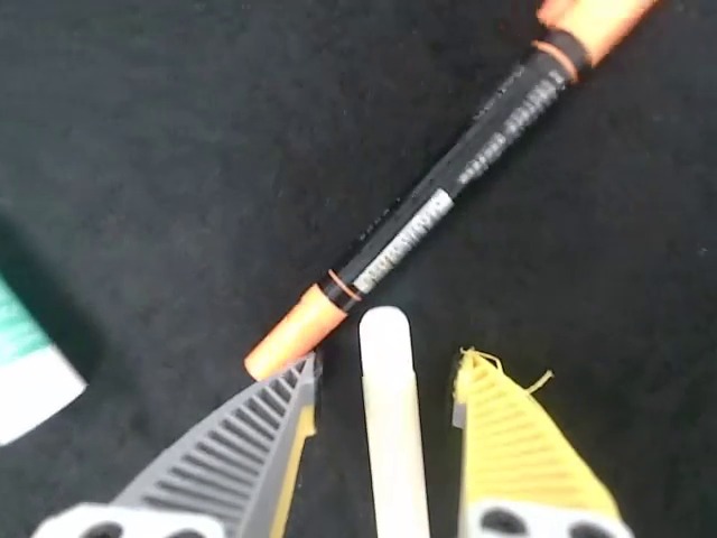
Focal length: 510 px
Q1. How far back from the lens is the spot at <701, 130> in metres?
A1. 0.114 metres

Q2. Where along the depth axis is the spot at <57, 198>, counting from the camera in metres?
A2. 0.123 metres

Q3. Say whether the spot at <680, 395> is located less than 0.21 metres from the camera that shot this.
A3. Yes

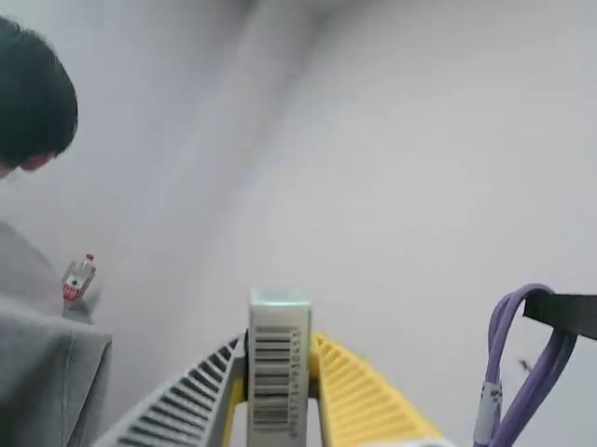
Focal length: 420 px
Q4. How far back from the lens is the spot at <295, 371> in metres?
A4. 0.114 metres

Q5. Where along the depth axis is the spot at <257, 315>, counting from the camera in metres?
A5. 0.112 metres

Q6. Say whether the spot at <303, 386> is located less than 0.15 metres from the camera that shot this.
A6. Yes

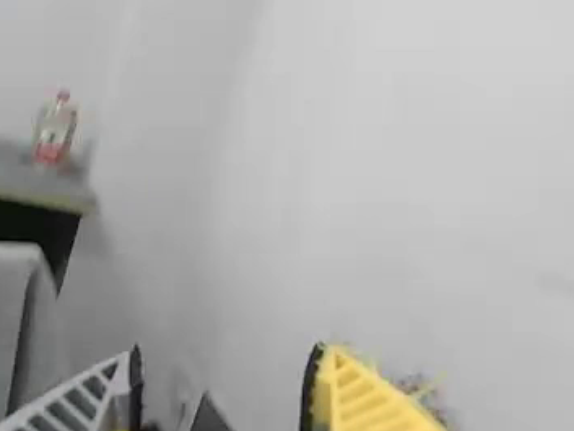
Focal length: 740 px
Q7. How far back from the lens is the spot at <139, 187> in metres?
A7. 2.014 metres

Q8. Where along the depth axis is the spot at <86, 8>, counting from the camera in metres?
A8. 1.960 metres

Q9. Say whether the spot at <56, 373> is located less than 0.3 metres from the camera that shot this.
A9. No

